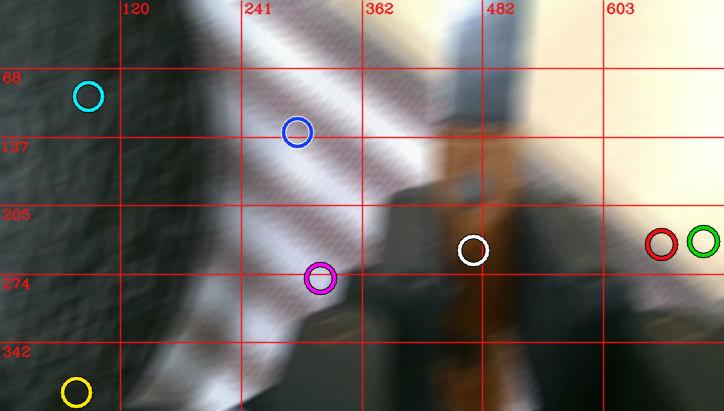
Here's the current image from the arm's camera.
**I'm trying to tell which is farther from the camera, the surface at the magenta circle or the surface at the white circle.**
the surface at the magenta circle

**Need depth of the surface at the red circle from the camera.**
15.5 cm

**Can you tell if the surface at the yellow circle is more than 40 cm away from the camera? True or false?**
false

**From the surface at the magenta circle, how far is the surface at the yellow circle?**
7.0 cm

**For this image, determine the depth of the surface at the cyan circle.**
17.8 cm

